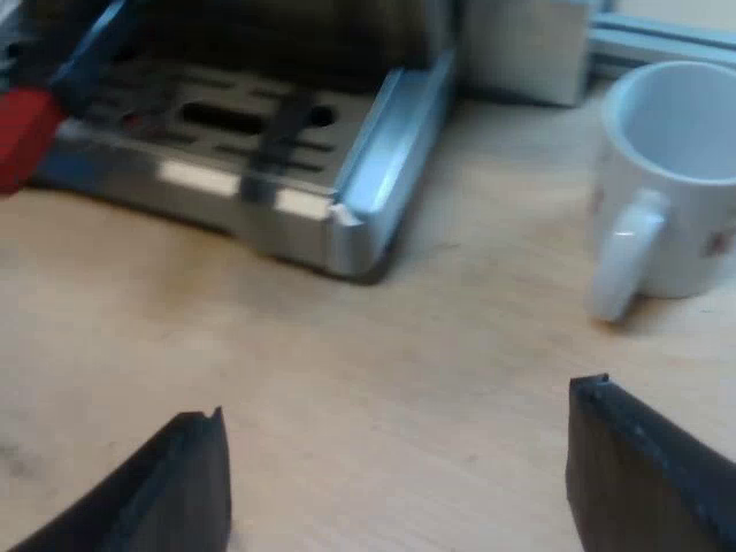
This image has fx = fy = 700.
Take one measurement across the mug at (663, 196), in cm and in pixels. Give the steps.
True size ≈ 12.1 cm
Edges: (663, 297), (665, 63)
Size in pixels = √((665 − 663)² + (297 − 63)²) = 234 px
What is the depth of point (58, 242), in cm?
44.7
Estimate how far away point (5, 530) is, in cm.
34.9
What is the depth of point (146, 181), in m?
0.406
